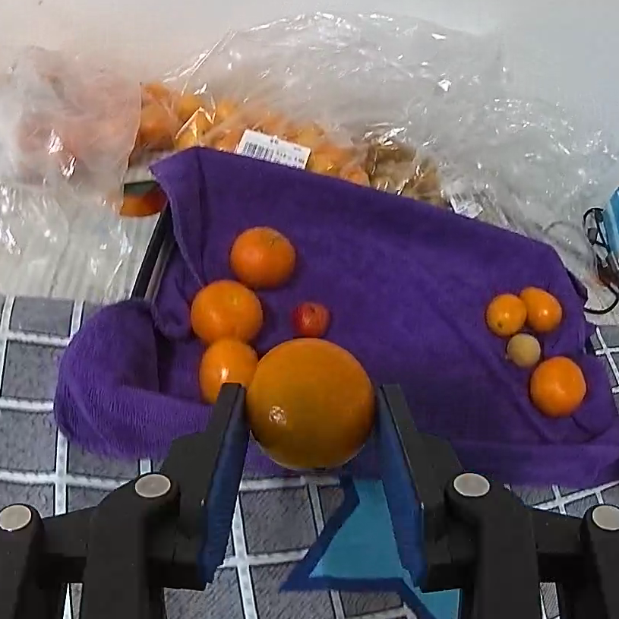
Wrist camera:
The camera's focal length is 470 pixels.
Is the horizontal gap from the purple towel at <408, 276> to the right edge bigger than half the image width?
no

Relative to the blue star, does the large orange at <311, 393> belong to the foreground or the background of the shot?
the foreground

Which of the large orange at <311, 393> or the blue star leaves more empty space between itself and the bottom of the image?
the large orange

